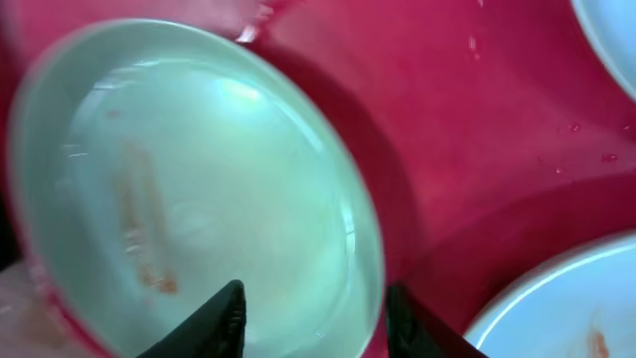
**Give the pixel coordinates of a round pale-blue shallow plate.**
[200, 179]

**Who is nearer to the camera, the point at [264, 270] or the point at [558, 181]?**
the point at [558, 181]

